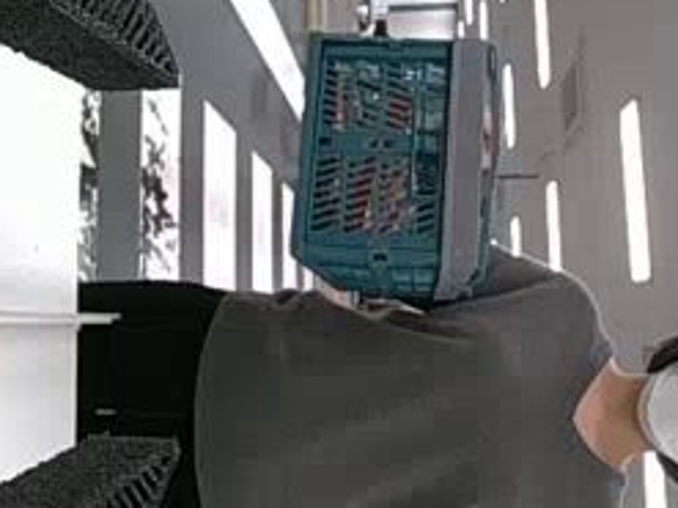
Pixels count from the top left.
[INFO] pixel 127,232 depth from viewpoint: 2.39 m
[INFO] pixel 251,174 camera distance: 4.21 m
[INFO] camera depth of pixel 133,141: 2.47 m
[INFO] Euclidean pixel 127,232–pixel 344,311: 1.79 m
